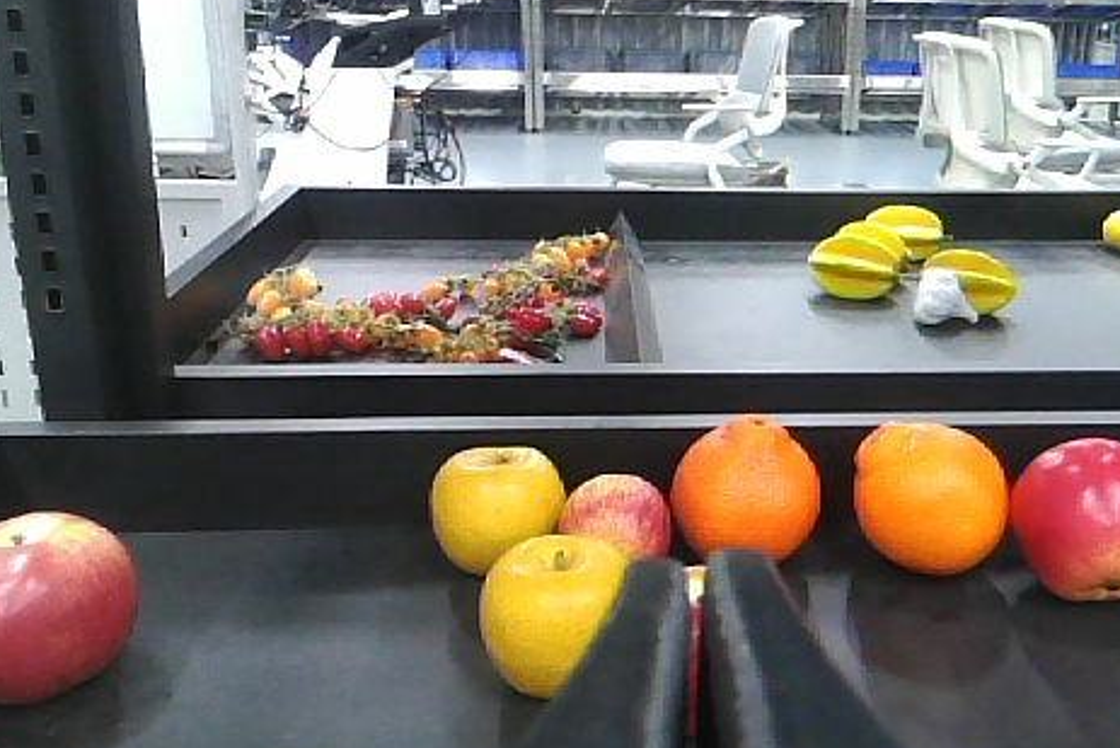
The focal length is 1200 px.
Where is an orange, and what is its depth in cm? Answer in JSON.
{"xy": [930, 485], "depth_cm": 69.9}
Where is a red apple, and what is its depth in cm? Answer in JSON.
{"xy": [1092, 507], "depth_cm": 67.3}
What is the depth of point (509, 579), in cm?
59.7
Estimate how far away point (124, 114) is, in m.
0.754
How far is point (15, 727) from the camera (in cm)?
56.9
